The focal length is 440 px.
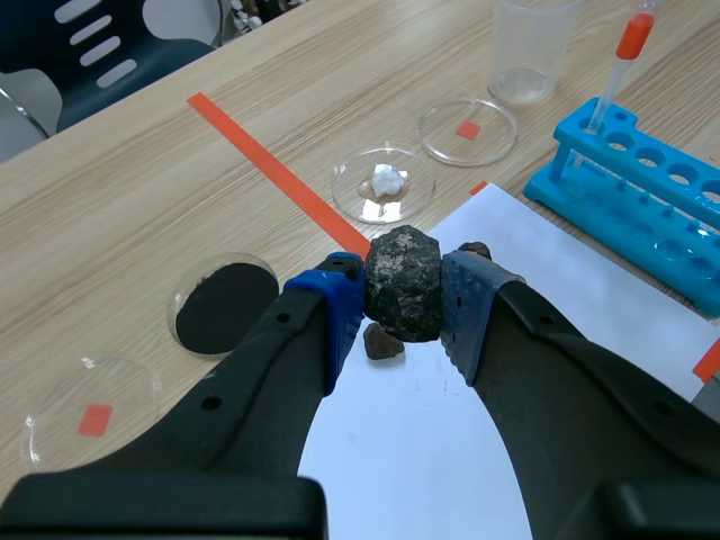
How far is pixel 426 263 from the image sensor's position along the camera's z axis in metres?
0.14

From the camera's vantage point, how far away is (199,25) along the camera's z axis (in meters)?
1.18

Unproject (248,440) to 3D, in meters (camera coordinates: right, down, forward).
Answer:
(-0.019, 0.027, 0.074)

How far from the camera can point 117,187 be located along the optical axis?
431 mm

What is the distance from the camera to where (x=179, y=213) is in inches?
15.91

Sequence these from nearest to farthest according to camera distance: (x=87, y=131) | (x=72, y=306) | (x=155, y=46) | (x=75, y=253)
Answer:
(x=72, y=306) < (x=75, y=253) < (x=87, y=131) < (x=155, y=46)

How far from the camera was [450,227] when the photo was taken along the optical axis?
14.36 inches

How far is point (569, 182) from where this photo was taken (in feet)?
1.17

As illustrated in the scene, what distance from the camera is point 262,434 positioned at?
8.0 centimetres

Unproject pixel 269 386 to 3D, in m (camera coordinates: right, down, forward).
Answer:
(-0.017, 0.020, 0.082)

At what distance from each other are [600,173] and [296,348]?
0.35m

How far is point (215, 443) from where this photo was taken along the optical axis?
0.07 metres

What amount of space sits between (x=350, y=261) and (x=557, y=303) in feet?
0.76

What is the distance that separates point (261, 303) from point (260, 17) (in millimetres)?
1855

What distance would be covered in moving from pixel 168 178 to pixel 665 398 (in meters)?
0.45

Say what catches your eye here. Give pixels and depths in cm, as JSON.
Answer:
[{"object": "dark grey speckled lumpy mineral", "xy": [401, 273], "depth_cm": 13.9}]

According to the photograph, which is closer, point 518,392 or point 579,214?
point 518,392

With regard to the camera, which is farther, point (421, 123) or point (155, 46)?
point (155, 46)
